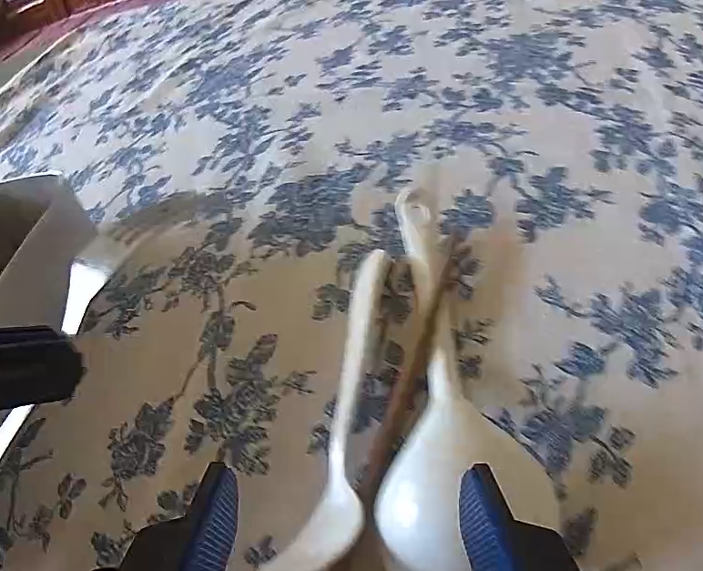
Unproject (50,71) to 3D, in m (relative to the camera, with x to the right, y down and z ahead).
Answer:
(-0.380, -0.283, 0.608)

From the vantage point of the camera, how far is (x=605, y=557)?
5.59 inches

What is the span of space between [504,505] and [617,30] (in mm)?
395

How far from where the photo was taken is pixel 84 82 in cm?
52.9

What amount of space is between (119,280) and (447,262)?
17.0 centimetres

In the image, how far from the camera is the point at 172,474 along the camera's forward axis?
0.19m

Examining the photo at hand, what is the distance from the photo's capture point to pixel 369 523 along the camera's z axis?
168mm

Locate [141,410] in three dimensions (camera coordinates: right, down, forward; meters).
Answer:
(-0.088, 0.051, 0.218)

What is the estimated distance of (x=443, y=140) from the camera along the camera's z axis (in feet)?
0.98

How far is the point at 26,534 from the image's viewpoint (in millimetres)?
187

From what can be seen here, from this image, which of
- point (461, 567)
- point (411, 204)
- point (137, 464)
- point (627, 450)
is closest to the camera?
point (461, 567)

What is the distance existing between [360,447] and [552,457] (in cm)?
6.5

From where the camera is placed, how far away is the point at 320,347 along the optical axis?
22.1 cm

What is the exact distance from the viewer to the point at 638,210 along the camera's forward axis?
23.4cm

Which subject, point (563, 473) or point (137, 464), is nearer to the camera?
point (563, 473)

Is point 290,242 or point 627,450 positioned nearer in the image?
point 627,450

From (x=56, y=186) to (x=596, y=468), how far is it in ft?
0.95
